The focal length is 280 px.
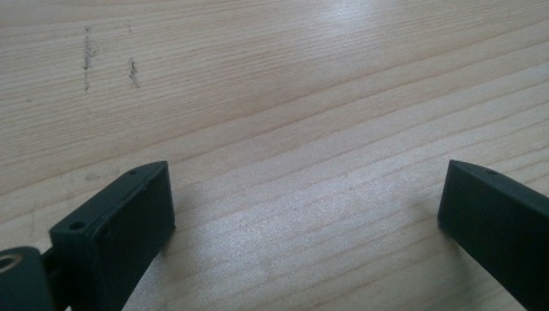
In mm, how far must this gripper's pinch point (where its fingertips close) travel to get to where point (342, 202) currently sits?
21

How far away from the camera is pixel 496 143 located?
0.112 meters

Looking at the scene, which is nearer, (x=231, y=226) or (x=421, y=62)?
(x=231, y=226)

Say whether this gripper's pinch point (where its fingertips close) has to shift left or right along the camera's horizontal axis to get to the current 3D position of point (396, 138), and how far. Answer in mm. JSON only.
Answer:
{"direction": "right", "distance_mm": 40}

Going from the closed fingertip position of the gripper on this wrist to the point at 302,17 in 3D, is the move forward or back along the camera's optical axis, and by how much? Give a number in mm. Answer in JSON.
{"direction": "forward", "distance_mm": 30}

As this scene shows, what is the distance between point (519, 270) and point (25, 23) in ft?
0.721

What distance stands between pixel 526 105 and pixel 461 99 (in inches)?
1.07

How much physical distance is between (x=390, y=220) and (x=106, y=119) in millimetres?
120

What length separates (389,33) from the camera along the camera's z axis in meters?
0.139

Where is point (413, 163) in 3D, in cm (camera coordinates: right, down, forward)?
(5.4, 0.3, 10.9)

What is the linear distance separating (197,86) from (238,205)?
2.29 inches

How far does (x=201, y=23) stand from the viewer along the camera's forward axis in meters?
0.142

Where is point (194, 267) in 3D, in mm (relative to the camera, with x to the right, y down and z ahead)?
(-27, 37, 93)

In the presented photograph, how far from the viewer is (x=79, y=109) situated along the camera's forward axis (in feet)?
0.395

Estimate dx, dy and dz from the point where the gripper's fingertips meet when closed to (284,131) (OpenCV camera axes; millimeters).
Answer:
(-6, -17, 1)

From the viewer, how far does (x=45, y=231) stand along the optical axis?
9.8 centimetres

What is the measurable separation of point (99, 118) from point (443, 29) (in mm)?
167

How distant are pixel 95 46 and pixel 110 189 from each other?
0.338ft

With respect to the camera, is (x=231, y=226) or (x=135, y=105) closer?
(x=231, y=226)

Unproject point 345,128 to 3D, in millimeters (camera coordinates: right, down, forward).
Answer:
(29, -11, 115)

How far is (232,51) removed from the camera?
0.440ft

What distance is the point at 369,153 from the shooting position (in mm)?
111

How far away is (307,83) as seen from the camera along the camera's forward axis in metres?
0.125

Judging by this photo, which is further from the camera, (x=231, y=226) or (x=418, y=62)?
(x=418, y=62)

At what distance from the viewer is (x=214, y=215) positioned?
101 mm
